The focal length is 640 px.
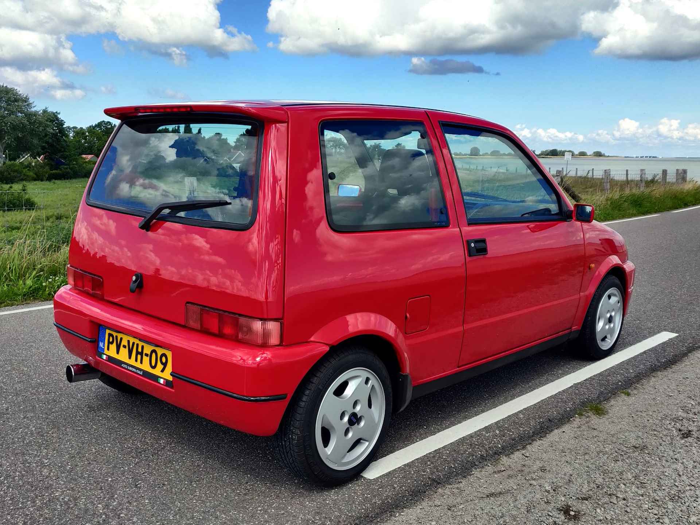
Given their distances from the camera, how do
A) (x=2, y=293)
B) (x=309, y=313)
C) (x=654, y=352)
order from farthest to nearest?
(x=2, y=293) > (x=654, y=352) > (x=309, y=313)

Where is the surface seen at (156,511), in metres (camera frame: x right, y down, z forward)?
(-0.83, 1.07, 2.77)

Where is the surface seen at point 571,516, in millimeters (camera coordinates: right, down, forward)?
(955, 1097, 2779)

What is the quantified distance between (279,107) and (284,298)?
0.86m

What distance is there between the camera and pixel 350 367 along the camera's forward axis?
2.92m

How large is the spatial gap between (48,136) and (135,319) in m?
85.3

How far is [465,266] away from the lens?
3.45 metres

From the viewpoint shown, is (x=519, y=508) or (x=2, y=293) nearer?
(x=519, y=508)

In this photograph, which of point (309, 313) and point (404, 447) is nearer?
point (309, 313)

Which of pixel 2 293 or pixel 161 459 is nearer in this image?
pixel 161 459

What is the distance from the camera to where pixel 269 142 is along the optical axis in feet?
9.18

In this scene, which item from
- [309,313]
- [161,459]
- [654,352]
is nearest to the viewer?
[309,313]

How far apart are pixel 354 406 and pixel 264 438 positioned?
0.75m

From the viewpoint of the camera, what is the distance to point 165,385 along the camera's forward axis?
2.93 meters

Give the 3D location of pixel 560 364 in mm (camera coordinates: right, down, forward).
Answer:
(1570, 763, 4809)

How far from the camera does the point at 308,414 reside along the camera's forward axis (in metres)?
2.80

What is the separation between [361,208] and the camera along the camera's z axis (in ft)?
9.96

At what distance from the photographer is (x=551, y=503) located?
9.44 feet

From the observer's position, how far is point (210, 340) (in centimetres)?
278

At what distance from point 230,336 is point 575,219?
2607 mm

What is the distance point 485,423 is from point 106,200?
2448 mm

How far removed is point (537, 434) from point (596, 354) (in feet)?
4.91

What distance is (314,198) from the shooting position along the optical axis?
283 centimetres
